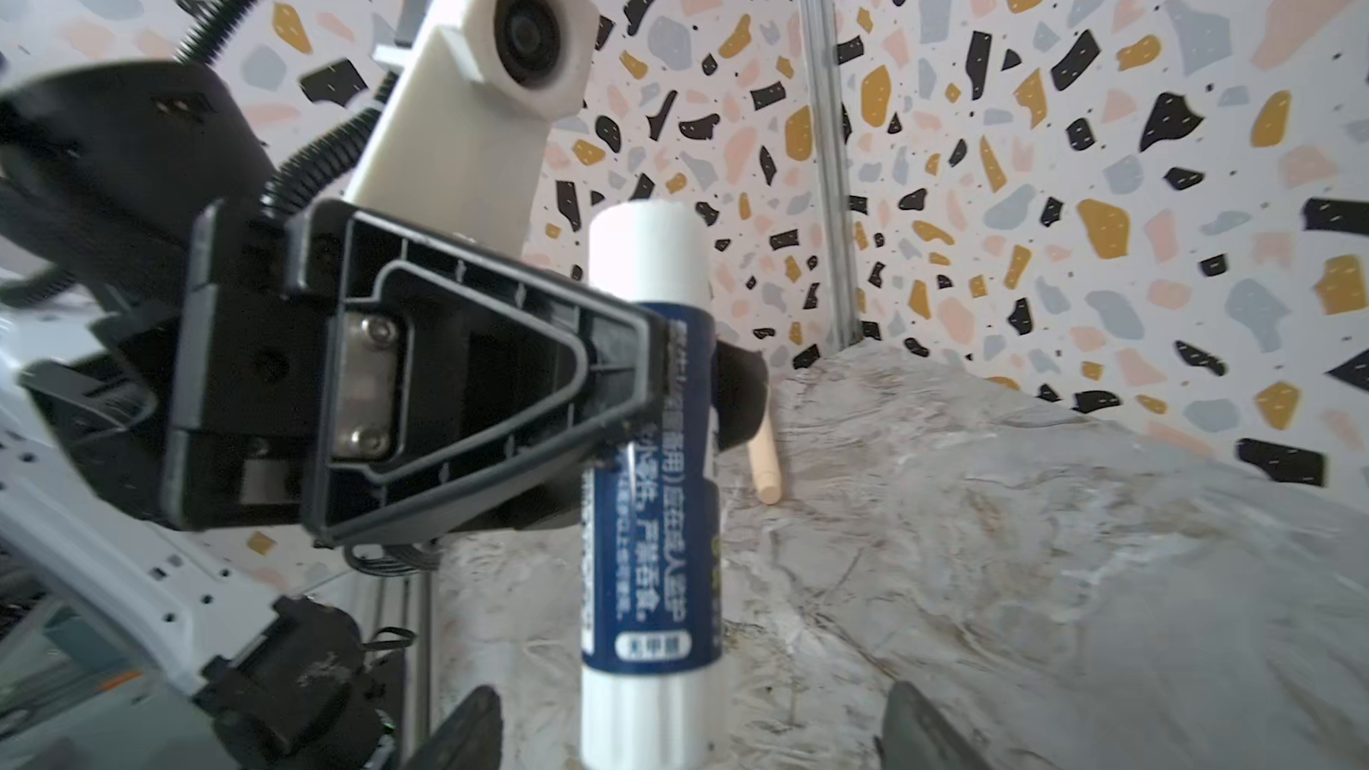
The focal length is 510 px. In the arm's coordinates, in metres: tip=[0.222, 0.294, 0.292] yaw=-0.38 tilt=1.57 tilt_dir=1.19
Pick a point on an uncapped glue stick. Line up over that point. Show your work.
Uncapped glue stick: at (649, 518)
Going straight down, the gripper lands at: (687, 710)
Offset right in the image ≈ 0.003 m
Offset up in the image ≈ 0.006 m
Image right, in the arm's axes = (cos(yaw), sin(yaw)) = (cos(-0.38), sin(-0.38)) = (0.929, -0.371)
Image up, in the arm's axes = (-sin(yaw), cos(yaw)) = (0.371, 0.929)
Move = offset right × image right + offset up × image up = 0.003 × (0.929, -0.371) + 0.006 × (0.371, 0.929) = (0.005, 0.004) m
New position = tip + move = (0.222, 0.294) + (0.005, 0.004) = (0.227, 0.298) m
Distance to move = √(0.005² + 0.004²) = 0.006 m
Lined up to begin with (within 0.02 m)? 0.006 < 0.02, so yes
